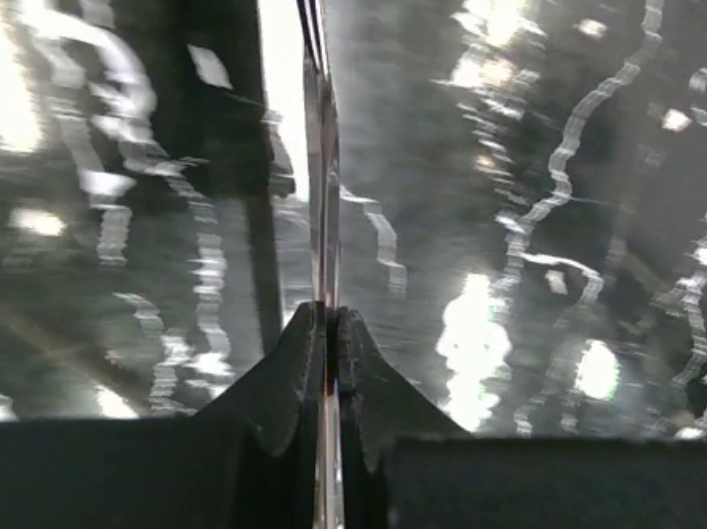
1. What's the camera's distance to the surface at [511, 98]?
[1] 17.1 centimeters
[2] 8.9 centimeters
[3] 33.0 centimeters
1
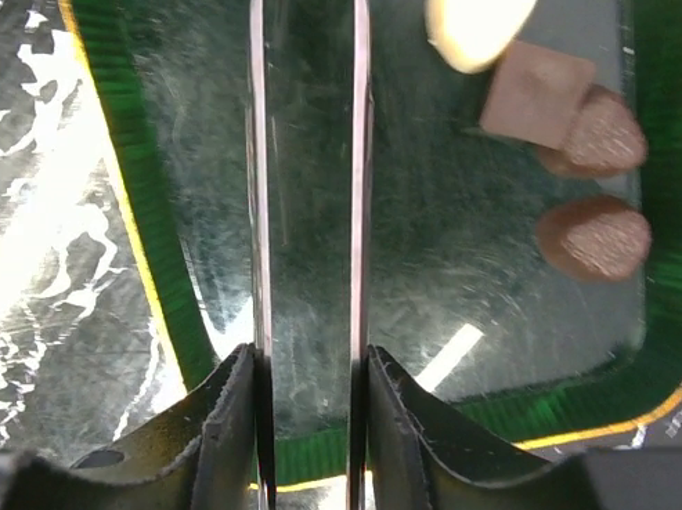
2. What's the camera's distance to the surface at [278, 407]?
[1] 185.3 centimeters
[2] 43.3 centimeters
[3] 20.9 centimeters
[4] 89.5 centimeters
3
